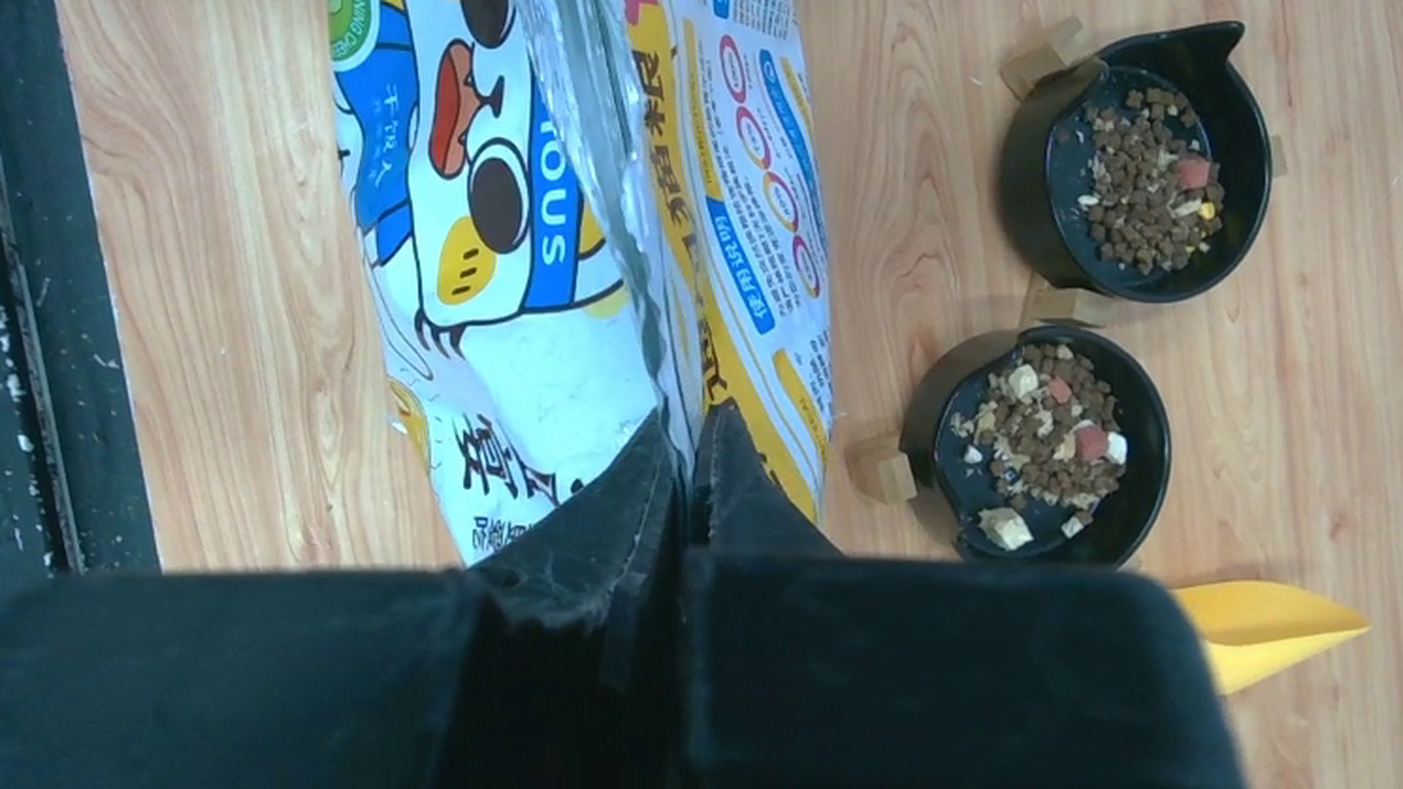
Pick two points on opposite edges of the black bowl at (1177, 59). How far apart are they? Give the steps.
Physical size ≈ 13.2 cm
Edges: (1000, 196), (1267, 149)
Size in pixels = √((1267 − 1000)² + (196 − 149)²) = 271 px
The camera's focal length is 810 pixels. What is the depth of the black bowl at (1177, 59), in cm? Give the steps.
Depth = focal length × physical size / size in pixels = 810 × 13.2 / 271 = 39.5 cm
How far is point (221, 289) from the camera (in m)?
0.343
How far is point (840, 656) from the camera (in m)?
0.032
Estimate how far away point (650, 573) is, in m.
0.080
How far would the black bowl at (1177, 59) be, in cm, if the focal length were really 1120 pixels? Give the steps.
Depth = focal length × physical size / size in pixels = 1120 × 13.2 / 271 = 54.6 cm
